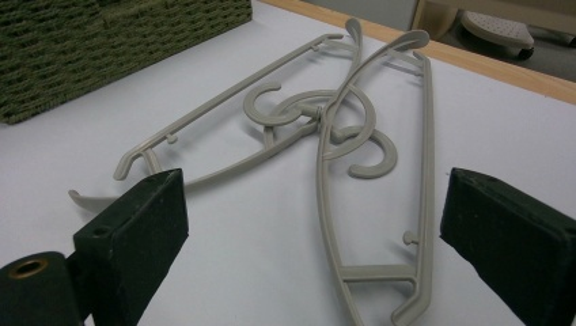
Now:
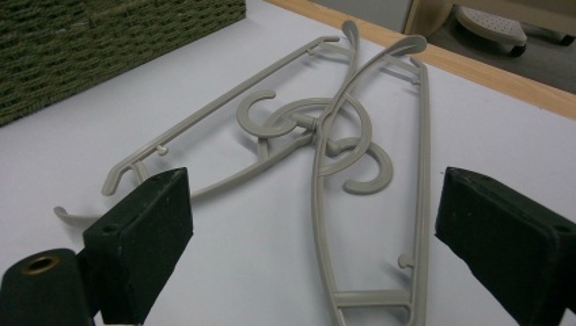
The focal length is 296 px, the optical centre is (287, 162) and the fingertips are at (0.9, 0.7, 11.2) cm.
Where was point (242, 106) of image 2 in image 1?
[249, 97]
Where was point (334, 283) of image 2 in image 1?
[340, 259]
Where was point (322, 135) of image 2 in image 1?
[327, 122]
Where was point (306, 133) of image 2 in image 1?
[311, 122]
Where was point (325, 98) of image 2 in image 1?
[329, 90]
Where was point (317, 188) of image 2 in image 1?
[321, 171]
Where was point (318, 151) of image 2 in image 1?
[322, 138]
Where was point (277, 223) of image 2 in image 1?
[283, 206]
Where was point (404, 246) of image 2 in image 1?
[409, 225]
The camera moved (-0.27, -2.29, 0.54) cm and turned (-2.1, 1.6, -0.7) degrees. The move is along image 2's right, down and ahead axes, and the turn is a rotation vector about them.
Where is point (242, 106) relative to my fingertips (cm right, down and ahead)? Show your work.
Match in image 1: (249, 97)
Lens distortion: small
With the camera's turn undone = (249, 97) rotated by (2.1, -1.6, 0.7) degrees = (241, 85)
Disparity in y = 85 − 106 = -21 px
Pixels from centre = 85 − 162 = -77 px
Depth = (focal length × move down − pixels from centre × move ahead) / disparity = (296 × (-2.29) − (-77) × 0.54) / (-21) = (-677.84 − (-41.58)) / (-21) = -636.26 / (-21) = 30.3 cm
Right of the camera = (x − centre x) × depth / focal length = (242 − 287) × 30.3 / 296 = -4.6 cm
Down from the camera = (y − centre y) × depth / focal length = (106 − 162) × 30.3 / 296 = -5.7 cm
From the fingertips = (right, down, depth) − fingertips = (-4.6, -5.7, 30.3) − (0.9, 0.7, 11.2) = (-5.5, -6.4, 19.1) cm
Is that point where the fingertips would close? no
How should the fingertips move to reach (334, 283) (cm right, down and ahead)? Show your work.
Match in image 1: (340, 259)
Lens distortion: small
With the camera's turn undone = (340, 259) rotated by (2.1, -1.6, 0.7) degrees = (330, 247)
Disparity in y = 247 − 283 = -36 px
Pixels from centre = 247 − 162 = 85 px
Depth = (focal length × move down − pixels from centre × move ahead) / disparity = (296 × (-2.29) − 85 × 0.54) / (-36) = (-677.84 − 45.9) / (-36) = -723.74 / (-36) = 20.1 cm
Right of the camera = (x − centre x) × depth / focal length = (334 − 287) × 20.1 / 296 = 3.2 cm
Down from the camera = (y − centre y) × depth / focal length = (283 − 162) × 20.1 / 296 = 8.2 cm
From the fingertips = (right, down, depth) − fingertips = (3.2, 8.2, 20.1) − (0.9, 0.7, 11.2) = (2.3, 7.5, 8.9) cm
Is that point where the fingertips would close? no
